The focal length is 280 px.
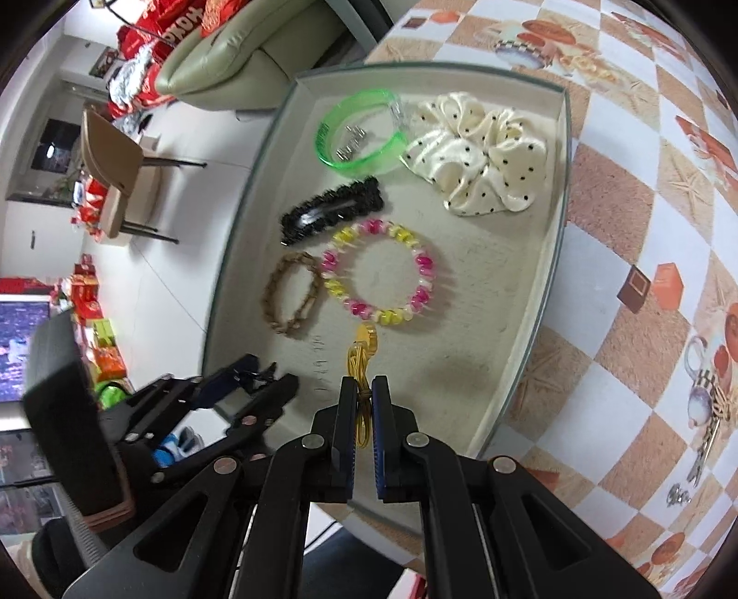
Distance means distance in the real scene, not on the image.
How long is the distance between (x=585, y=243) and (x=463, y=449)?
147 millimetres

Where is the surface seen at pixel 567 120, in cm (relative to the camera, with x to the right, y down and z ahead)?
(11.4, -10.7, 9.7)

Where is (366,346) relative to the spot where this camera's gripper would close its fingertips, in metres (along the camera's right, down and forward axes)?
(0.001, -0.021, 0.002)

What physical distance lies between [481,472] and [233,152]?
4.817ft

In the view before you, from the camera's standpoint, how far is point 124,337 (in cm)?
172.5

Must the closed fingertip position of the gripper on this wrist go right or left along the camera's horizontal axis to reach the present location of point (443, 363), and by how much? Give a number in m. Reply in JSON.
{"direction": "right", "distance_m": 0.047}

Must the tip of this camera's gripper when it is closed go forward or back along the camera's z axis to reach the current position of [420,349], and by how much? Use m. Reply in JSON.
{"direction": "forward", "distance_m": 0.036}

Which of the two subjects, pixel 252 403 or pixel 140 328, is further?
pixel 140 328

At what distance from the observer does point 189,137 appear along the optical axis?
1341 millimetres

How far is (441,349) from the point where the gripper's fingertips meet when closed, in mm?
57

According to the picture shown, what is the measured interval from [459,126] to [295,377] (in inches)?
7.52

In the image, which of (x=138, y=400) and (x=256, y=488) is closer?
(x=256, y=488)

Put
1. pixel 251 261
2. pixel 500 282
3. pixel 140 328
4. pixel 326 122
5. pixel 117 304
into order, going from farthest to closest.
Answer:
1. pixel 117 304
2. pixel 140 328
3. pixel 251 261
4. pixel 326 122
5. pixel 500 282

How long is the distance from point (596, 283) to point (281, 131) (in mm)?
252

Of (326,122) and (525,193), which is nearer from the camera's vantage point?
(525,193)

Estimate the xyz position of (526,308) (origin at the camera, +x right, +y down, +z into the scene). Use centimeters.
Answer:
(9.2, -0.4, 14.0)

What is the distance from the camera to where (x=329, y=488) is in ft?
0.200

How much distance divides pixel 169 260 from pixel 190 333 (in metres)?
0.497

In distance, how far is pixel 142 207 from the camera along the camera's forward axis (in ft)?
4.547

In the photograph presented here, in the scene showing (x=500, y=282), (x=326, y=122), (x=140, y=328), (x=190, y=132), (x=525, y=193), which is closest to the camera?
(x=525, y=193)

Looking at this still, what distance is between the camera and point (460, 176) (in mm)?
127

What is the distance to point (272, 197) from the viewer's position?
214 mm

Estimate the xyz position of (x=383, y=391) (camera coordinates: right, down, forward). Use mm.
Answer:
(8, 29, 103)

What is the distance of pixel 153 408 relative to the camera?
0.139 m

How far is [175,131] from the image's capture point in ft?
4.867

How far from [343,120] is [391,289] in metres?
0.145

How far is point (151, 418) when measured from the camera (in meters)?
0.131
